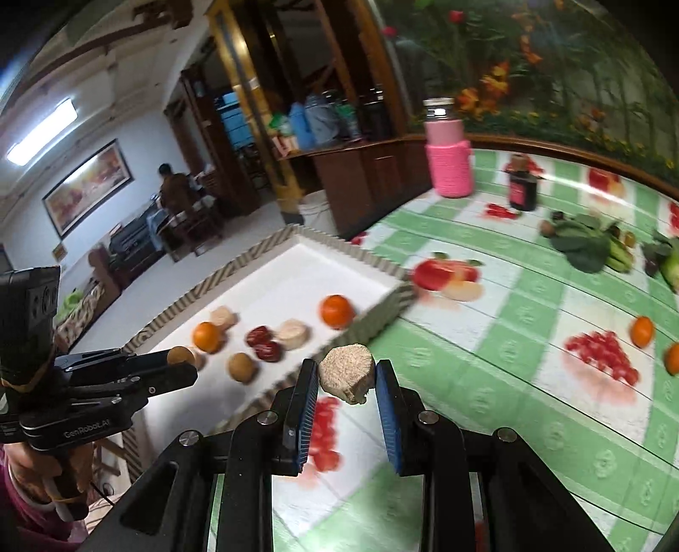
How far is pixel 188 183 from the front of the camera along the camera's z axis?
249.5 cm

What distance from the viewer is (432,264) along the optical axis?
30.1 cm

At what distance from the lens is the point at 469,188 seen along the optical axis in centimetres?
40.7

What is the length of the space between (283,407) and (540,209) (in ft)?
1.556

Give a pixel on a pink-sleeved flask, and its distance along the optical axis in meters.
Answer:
(450, 164), 0.377 meters

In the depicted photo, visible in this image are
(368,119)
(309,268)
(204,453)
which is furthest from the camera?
(368,119)

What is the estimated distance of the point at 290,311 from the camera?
11.43 inches

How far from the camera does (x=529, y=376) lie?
16.5cm

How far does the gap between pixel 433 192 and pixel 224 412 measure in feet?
1.642

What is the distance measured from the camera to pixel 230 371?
222 mm

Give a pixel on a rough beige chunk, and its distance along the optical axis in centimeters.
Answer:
[347, 377], 11.1 centimeters

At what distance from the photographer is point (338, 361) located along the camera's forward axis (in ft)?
0.384

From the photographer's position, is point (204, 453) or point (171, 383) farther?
point (171, 383)

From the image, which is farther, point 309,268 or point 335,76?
point 335,76

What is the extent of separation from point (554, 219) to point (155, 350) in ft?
2.042

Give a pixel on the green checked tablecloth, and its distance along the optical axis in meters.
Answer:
(531, 297), 0.218 meters

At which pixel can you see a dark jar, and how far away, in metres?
[522, 191], 0.317 metres

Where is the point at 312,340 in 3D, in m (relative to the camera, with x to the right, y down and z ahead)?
(-0.027, 0.037, 0.251)

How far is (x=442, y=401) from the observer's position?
0.585ft

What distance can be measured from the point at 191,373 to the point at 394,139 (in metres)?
1.438

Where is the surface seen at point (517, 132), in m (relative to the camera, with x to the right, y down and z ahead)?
(0.784, -0.759, 0.785)
